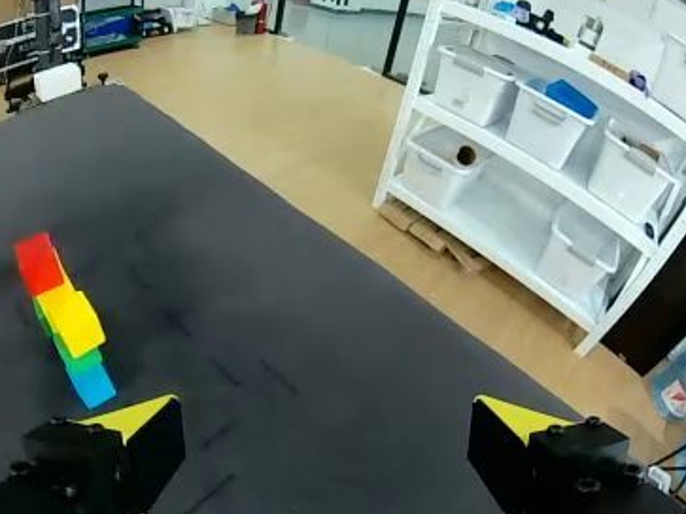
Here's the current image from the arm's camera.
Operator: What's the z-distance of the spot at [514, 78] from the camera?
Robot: 1199 millimetres.
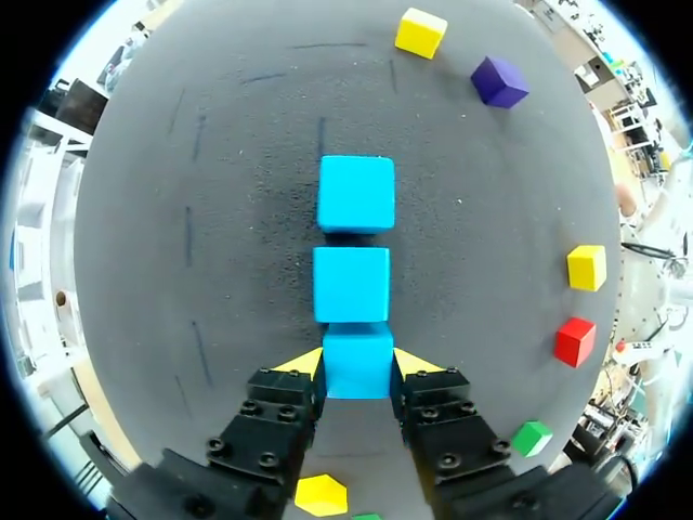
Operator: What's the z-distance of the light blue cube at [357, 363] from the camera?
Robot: 95 millimetres.
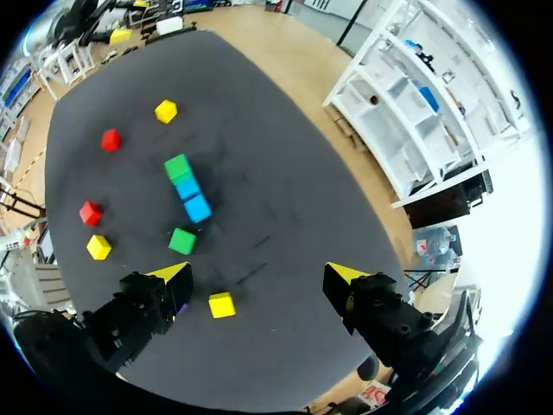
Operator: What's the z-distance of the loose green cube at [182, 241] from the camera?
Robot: 240 millimetres.
